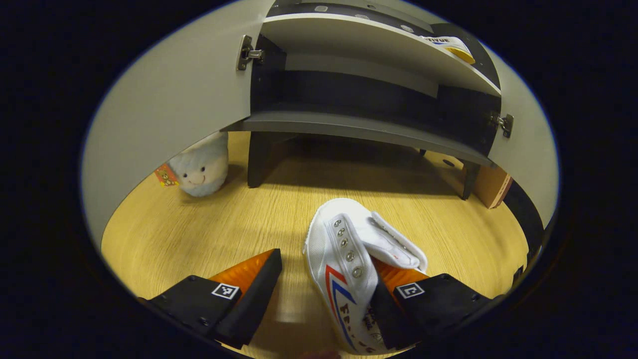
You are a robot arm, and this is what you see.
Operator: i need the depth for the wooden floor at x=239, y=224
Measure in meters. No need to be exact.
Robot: Roughly 0.19 m.
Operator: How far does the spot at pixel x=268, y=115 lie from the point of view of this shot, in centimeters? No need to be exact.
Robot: Roughly 20 cm.
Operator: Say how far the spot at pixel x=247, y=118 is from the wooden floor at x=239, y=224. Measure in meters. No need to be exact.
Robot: Roughly 0.17 m.
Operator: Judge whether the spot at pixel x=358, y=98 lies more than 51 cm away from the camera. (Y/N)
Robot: N.
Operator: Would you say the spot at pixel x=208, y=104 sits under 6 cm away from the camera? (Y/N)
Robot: N.
